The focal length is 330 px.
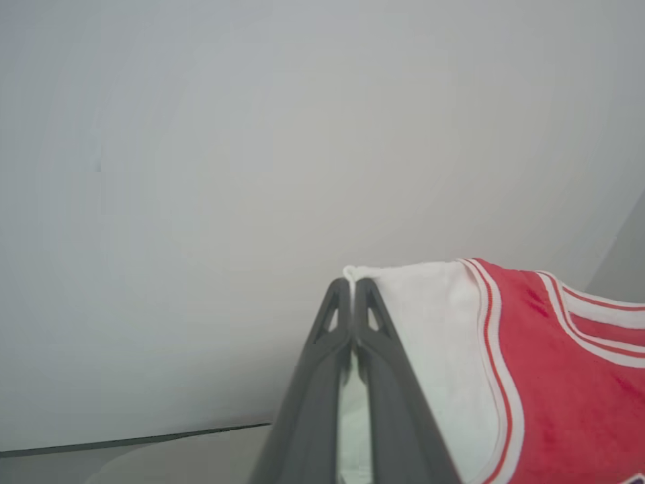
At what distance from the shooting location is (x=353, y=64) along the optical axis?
0.349 meters

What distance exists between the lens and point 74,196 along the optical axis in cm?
40.2

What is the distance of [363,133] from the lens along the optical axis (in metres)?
0.391

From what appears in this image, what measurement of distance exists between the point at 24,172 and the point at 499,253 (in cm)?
62.6

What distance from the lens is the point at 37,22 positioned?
30.2 cm

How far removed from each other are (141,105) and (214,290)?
260 millimetres

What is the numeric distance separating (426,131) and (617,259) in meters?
0.430

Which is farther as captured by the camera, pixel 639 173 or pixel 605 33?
pixel 639 173

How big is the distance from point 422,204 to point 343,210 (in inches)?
4.31

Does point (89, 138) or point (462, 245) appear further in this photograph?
point (462, 245)

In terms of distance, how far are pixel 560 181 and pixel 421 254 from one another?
0.217m

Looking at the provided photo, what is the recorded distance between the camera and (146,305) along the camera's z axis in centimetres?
49.6

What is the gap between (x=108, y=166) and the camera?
0.389 meters

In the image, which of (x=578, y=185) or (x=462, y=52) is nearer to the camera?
(x=462, y=52)

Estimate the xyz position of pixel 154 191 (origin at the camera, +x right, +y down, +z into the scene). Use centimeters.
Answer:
(-19.9, -6.0, 41.2)

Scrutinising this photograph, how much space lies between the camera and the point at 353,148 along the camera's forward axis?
0.401 meters

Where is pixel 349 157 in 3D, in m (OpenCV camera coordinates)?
(0.033, -0.105, 0.409)

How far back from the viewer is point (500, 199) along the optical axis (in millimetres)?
438

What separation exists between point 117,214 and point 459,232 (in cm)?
45.5

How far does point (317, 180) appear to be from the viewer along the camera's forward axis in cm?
42.7

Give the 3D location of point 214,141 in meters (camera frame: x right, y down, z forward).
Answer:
(-0.122, -0.114, 0.385)
